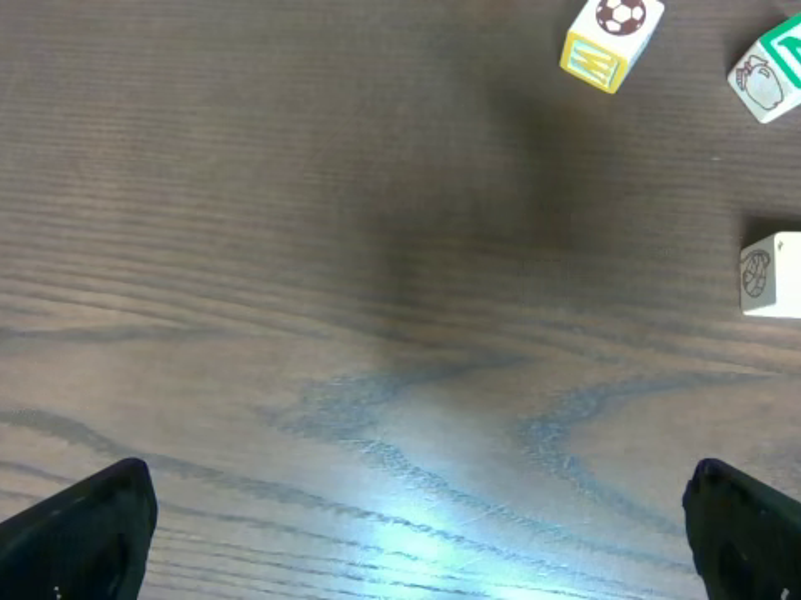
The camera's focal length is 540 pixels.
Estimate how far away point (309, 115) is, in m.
0.274
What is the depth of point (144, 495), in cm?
9.5
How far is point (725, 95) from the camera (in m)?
0.251
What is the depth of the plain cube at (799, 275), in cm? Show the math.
Physical size ≈ 3.3 cm
Edges: (799, 232), (799, 317)
Apparent size = 317 − 232 = 85 px
Depth = focal length × physical size / apparent size = 540 × 3.3 / 85 = 21.0 cm
